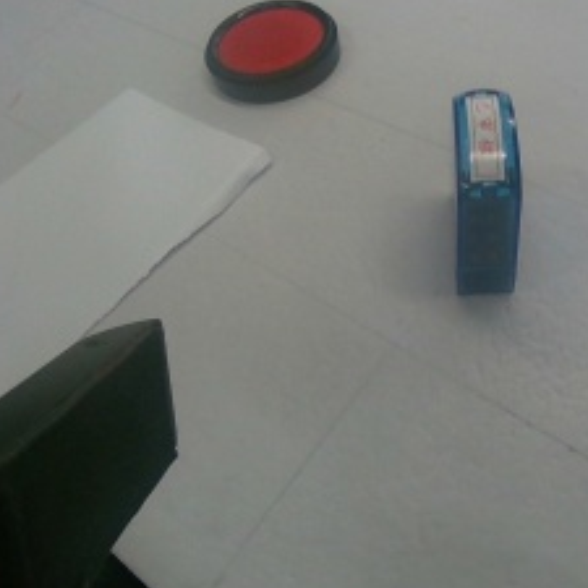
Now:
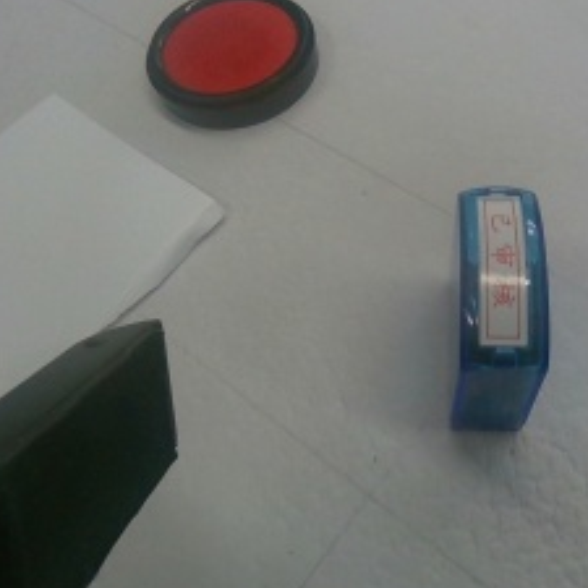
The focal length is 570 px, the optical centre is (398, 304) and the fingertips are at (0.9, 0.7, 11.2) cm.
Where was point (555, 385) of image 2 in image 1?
[539, 259]
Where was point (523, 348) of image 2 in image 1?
[502, 182]
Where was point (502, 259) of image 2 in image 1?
[485, 127]
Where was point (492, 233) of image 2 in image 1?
[476, 113]
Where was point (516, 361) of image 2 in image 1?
[497, 190]
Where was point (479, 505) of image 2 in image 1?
[483, 346]
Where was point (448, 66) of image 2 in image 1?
[444, 48]
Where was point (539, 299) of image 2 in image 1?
[513, 159]
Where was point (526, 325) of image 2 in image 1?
[503, 170]
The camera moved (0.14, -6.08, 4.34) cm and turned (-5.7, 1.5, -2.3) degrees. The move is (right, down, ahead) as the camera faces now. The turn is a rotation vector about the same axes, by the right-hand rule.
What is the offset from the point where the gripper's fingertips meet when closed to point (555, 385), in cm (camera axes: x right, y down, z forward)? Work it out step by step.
Match in image 1: (539, 259)
Lens distortion: small
Without the rotation = (539, 259) rotated by (5.7, -1.5, 2.3) degrees = (528, 207)
Disparity in y = 207 - 385 = -178 px
Pixels from centre = 207 - 304 = -97 px
Depth = (focal length · move down - pixels from centre · move ahead) / disparity = (570 · (-6.08) - (-97) · 4.34) / (-178) = (-3465.6 - (-420.98)) / (-178) = -3044.62 / (-178) = 17.1 cm
Right of the camera = (x - centre x) · depth / focal length = (555 - 398) · 17.1 / 570 = 4.7 cm
Down from the camera = (y - centre y) · depth / focal length = (385 - 304) · 17.1 / 570 = 2.4 cm
Offset = (right, down, depth) - fingertips = (4.7, 2.4, 17.1) - (0.9, 0.7, 11.2) = (3.8, 1.7, 5.9) cm
Between the fingers? no
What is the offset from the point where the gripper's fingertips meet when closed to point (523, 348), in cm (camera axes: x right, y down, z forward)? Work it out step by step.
Match in image 1: (502, 182)
Lens distortion: small
Without the rotation = (502, 182) rotated by (5.7, -1.5, 2.3) degrees = (495, 126)
Disparity in y = 126 - 348 = -222 px
Pixels from centre = 126 - 304 = -178 px
Depth = (focal length · move down - pixels from centre · move ahead) / disparity = (570 · (-6.08) - (-178) · 4.34) / (-222) = (-3465.6 - (-772.52)) / (-222) = -2693.08 / (-222) = 12.1 cm
Right of the camera = (x - centre x) · depth / focal length = (523 - 398) · 12.1 / 570 = 2.7 cm
Down from the camera = (y - centre y) · depth / focal length = (348 - 304) · 12.1 / 570 = 0.9 cm
Offset = (right, down, depth) - fingertips = (2.7, 0.9, 12.1) - (0.9, 0.7, 11.2) = (1.8, 0.2, 0.9) cm
Between the fingers? maybe
